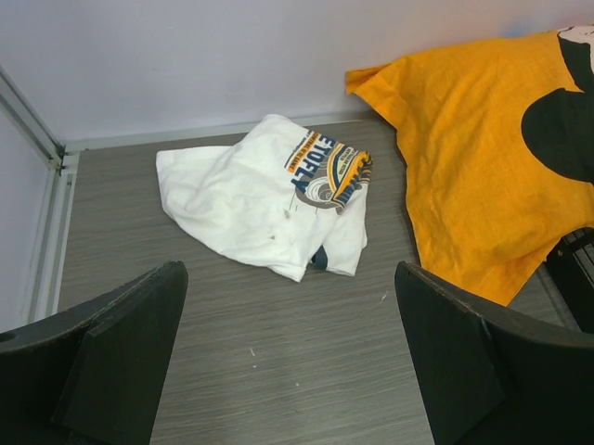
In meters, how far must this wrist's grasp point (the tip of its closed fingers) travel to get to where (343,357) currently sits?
0.34

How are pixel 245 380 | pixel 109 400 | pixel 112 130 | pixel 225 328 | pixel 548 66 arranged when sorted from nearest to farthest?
pixel 109 400 → pixel 245 380 → pixel 225 328 → pixel 548 66 → pixel 112 130

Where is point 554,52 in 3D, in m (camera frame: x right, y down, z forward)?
(0.362, -0.243, 0.508)

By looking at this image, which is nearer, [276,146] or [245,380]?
[245,380]

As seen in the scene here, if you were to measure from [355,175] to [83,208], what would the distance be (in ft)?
1.35

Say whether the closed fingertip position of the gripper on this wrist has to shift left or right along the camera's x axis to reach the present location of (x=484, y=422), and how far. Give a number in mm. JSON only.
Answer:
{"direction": "right", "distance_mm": 46}

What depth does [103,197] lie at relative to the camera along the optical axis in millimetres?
552

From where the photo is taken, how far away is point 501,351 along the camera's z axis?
75 millimetres

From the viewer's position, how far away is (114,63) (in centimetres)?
52.1

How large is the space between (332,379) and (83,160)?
19.95 inches

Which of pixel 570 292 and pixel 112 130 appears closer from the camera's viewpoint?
pixel 570 292

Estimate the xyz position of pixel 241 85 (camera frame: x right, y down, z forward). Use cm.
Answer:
(-9.2, -22.8, 59.6)

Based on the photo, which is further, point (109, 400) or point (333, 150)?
point (333, 150)

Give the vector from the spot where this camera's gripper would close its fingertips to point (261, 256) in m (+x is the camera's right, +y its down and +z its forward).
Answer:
(-0.046, 0.025, 0.345)

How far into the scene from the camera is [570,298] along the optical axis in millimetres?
465

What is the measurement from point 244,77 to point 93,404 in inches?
22.64

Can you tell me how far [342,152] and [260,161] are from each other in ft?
0.43

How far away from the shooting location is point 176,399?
421 mm

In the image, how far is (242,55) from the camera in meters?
0.55

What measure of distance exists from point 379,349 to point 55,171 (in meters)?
0.58

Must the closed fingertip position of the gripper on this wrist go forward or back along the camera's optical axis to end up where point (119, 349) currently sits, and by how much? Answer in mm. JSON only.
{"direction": "back", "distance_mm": 56}

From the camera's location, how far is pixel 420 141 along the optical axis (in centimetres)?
56.4

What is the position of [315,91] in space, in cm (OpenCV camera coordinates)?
(3.0, -23.3, 63.4)

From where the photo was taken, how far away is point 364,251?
1.724 feet

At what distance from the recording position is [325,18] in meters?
0.53

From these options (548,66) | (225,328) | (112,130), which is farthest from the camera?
(112,130)

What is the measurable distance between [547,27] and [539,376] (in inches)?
29.90
